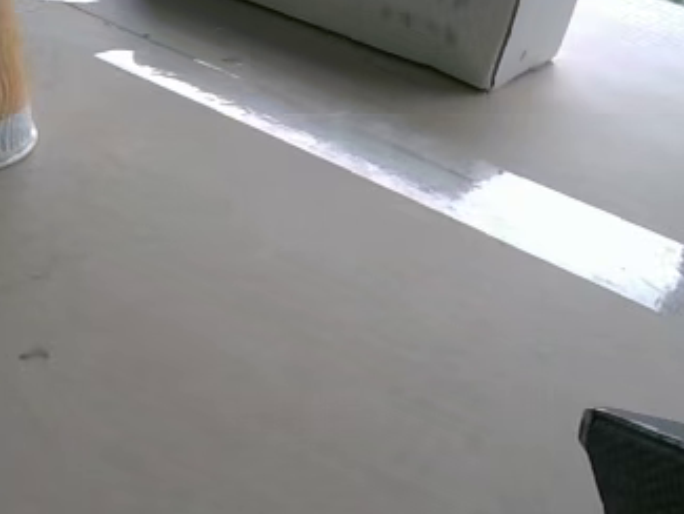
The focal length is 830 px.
depth difference (pixel (344, 7) farther than pixel (287, 129)): 11.2 centimetres
depth difference (pixel (59, 74) farther than pixel (453, 306)): 11.5 centimetres
depth difference (pixel (434, 148) farther than pixel (251, 232)): 8.4 centimetres
pixel (480, 95) range from camera: 45.8 centimetres
Euclidean distance pixel (251, 232) to pixel (480, 95): 19.9 centimetres
3D dist pixel (59, 74) to pixel (434, 148): 18.2 centimetres
